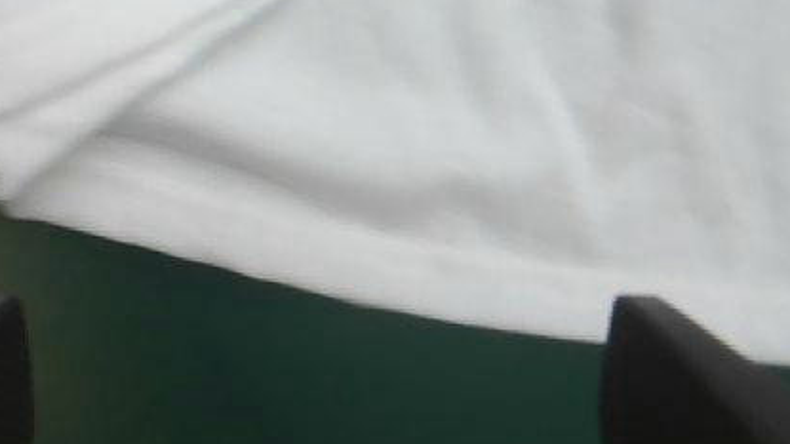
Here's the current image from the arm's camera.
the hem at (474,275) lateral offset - right: 4.0 centimeters
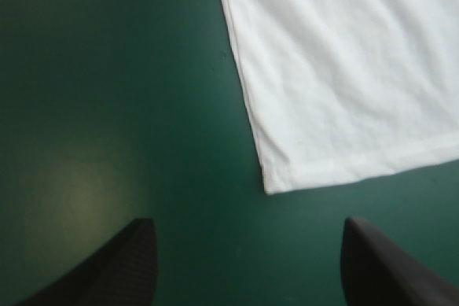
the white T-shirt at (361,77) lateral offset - right: 8.1 centimeters
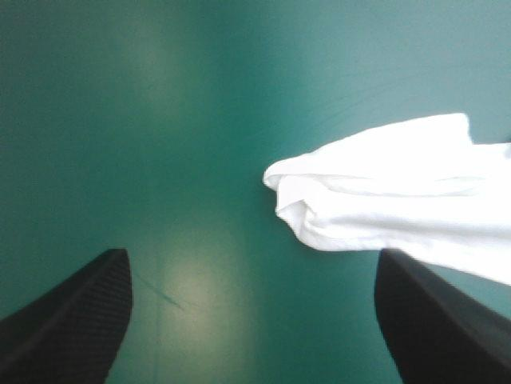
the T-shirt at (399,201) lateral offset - right: 10.6 centimeters
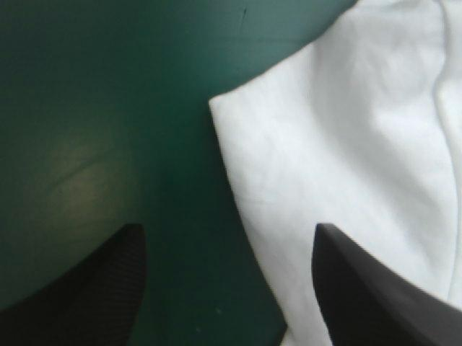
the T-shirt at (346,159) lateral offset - right: 4.9 centimeters
